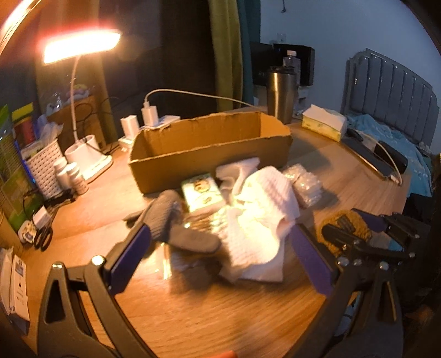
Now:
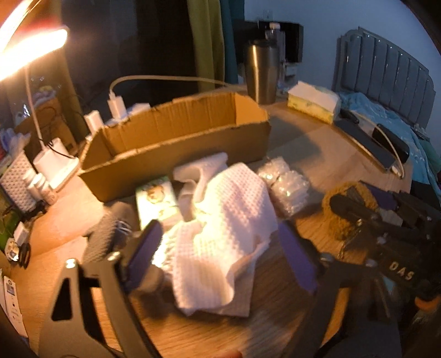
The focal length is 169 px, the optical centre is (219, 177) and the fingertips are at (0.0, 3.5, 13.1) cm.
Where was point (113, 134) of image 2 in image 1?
[154, 137]
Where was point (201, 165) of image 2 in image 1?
[240, 165]
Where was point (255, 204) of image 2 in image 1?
[284, 193]
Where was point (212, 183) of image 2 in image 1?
[249, 179]
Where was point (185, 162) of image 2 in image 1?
[226, 162]
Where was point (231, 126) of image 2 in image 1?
[265, 137]
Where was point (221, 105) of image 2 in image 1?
[249, 121]
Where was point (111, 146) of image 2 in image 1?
[150, 147]
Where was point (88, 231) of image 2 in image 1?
[130, 215]
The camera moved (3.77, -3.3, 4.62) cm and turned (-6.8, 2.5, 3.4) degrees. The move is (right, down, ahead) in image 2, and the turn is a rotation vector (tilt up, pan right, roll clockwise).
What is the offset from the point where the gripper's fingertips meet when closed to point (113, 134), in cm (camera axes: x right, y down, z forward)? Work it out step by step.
Same point in image 1: (154, 137)
Lens distortion: too large to triangulate
Depth ≈ 25.0 cm
Right of the camera ≈ -18.8 cm
Down from the camera ≈ -7.6 cm
From the fingertips = (right, down, depth) − fingertips = (-18.8, -7.6, 25.0) − (0.0, 3.5, 13.1) = (-18.8, -11.1, 11.9) cm
Is that point where the fingertips would close? no
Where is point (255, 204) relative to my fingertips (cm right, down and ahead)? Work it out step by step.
Same point in image 1: (284, 193)
Lens distortion: small
Without the rotation = (284, 193) rotated by (6.8, -2.5, -3.4) degrees = (276, 169)
Disparity in y = 169 − 204 = -35 px
Pixels from centre = 169 − 177 = -8 px
Depth = (focal length × move down − pixels from centre × move ahead) / disparity = (169 × (-3.3) − (-8) × 4.62) / (-35) = (-557.7 − (-36.96)) / (-35) = -520.74 / (-35) = 14.9 cm
Right of the camera = (x − centre x) × depth / focal length = (255 − 219) × 14.9 / 169 = 3.2 cm
Down from the camera = (y − centre y) × depth / focal length = (204 − 177) × 14.9 / 169 = 2.4 cm
From the fingertips = (right, down, depth) − fingertips = (3.2, 2.4, 14.9) − (0.0, 3.5, 13.1) = (3.2, -1.1, 1.8) cm
Is that point where the fingertips would close? no
